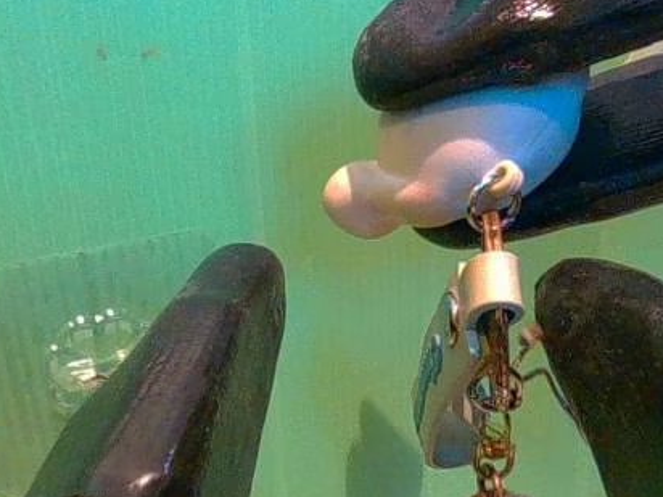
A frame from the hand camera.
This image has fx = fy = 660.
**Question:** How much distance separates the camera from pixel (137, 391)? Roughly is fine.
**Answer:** 7 cm

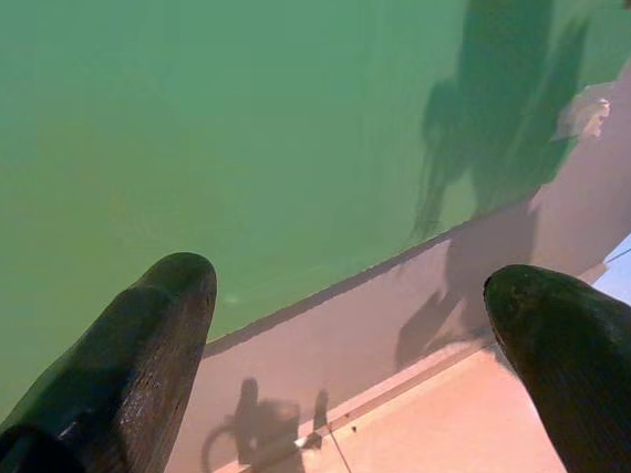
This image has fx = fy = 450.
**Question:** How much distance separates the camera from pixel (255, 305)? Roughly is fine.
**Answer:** 31 cm

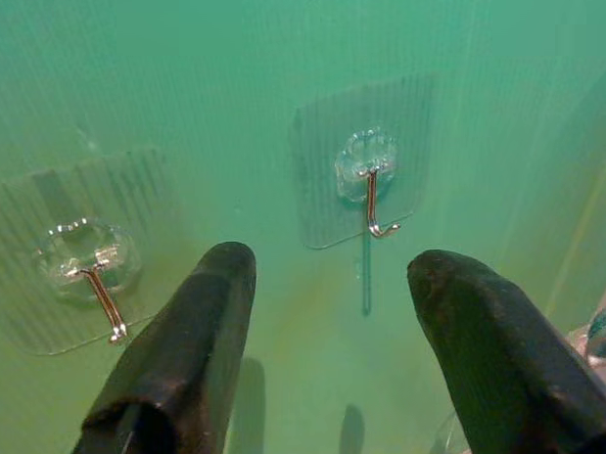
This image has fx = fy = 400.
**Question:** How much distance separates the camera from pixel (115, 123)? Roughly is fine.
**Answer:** 10 cm

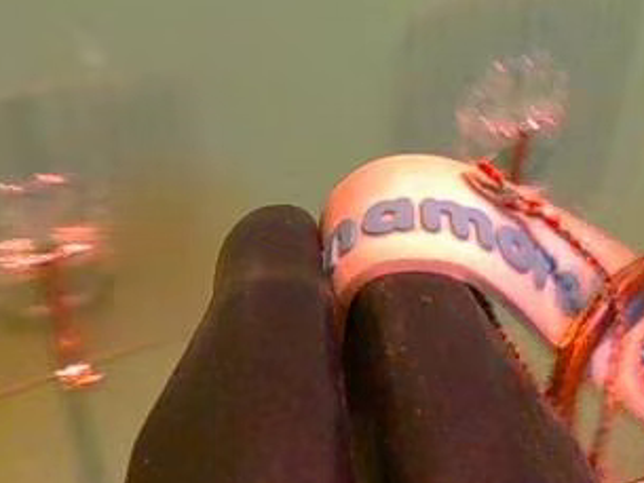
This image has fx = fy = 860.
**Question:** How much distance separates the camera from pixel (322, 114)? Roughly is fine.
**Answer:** 17 cm

